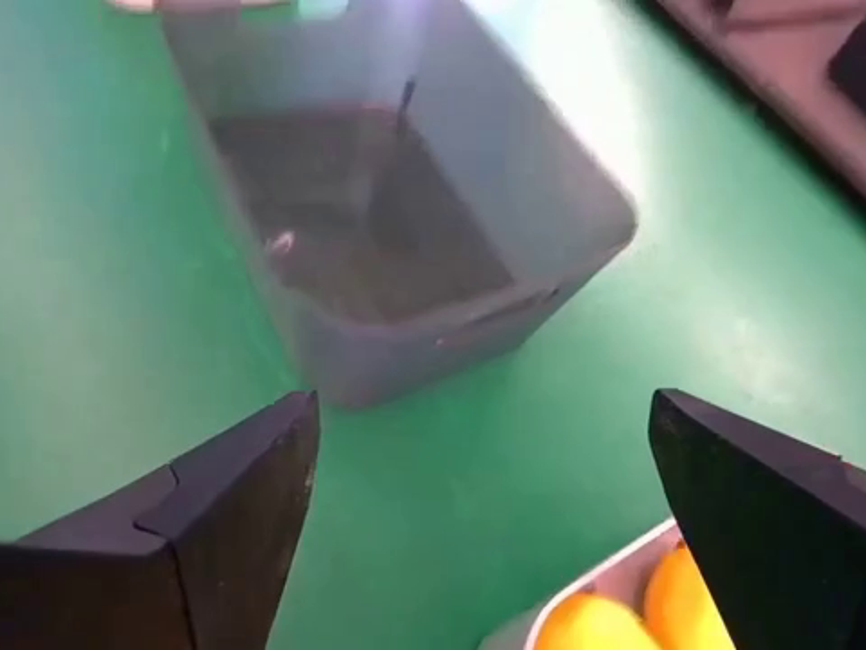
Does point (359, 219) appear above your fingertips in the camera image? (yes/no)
Yes.
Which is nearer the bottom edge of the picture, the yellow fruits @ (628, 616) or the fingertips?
The yellow fruits @ (628, 616).
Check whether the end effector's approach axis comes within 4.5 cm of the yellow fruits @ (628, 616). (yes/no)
No.
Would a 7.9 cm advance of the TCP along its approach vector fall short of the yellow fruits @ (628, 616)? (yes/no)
No.
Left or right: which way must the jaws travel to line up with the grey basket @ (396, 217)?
left
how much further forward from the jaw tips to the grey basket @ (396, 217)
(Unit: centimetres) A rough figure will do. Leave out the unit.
21
